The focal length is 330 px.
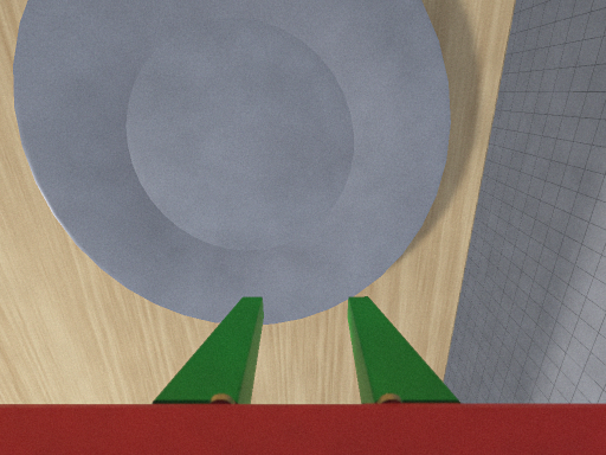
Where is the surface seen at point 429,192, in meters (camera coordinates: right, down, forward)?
(0.077, -0.021, 0.198)

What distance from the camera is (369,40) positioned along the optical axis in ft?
0.573

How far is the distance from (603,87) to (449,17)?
0.521 m

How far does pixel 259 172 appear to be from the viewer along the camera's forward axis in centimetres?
21.0

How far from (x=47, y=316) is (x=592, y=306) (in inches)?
29.02

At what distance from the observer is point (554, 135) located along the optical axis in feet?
2.011

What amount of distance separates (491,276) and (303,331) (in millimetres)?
744

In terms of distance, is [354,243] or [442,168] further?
[354,243]

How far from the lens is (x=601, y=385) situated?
52.5 centimetres

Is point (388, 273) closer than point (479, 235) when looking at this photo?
Yes

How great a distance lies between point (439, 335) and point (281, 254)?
14.8cm

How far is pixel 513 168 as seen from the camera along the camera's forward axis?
0.737 metres

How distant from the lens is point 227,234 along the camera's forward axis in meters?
0.226

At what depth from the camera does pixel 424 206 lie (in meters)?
0.202

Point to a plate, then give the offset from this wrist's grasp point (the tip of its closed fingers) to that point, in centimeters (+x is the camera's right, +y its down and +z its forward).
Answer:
[234, 142], offset (-4.3, -8.1, 8.4)

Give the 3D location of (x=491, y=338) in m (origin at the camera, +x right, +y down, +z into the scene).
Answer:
(0.483, 0.283, 0.836)

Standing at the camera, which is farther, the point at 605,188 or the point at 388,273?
the point at 605,188

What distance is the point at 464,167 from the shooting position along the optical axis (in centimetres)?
21.3
